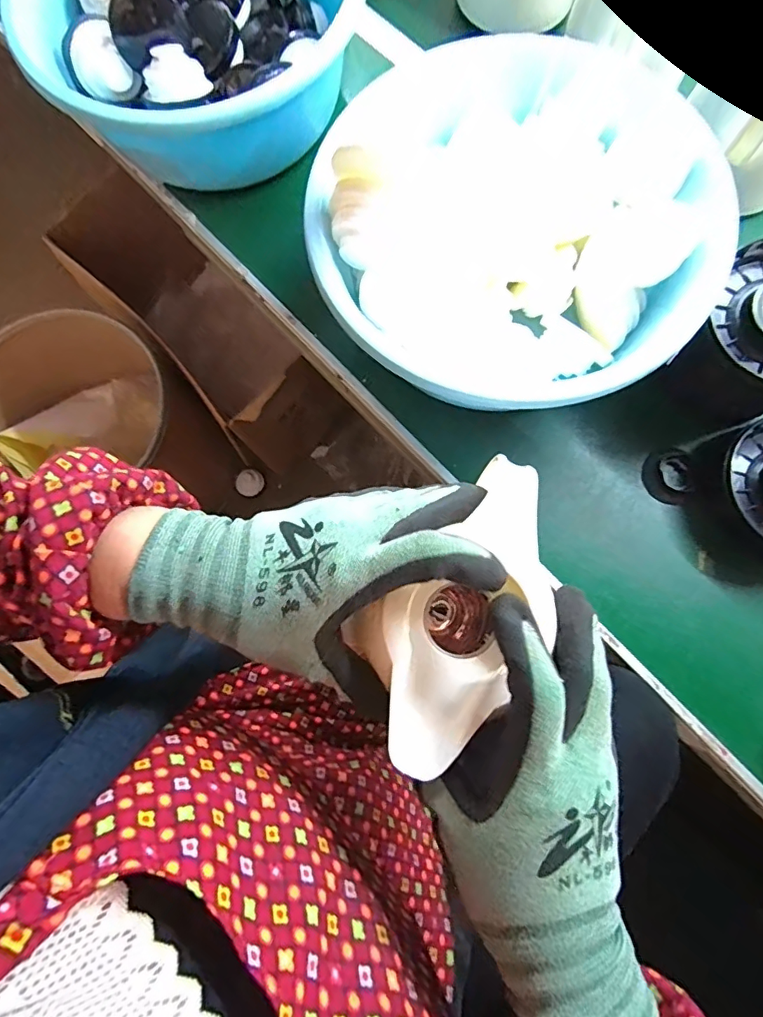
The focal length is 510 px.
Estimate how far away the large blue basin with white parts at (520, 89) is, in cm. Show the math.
Edge pixels: (302, 223), (739, 223)
Actual size: about 43.1 cm
Apparent size = 739 - 302 = 437 px
Distance = focal length * actual size / apparent size = 510 * 43.1 / 437 = 50.3 cm
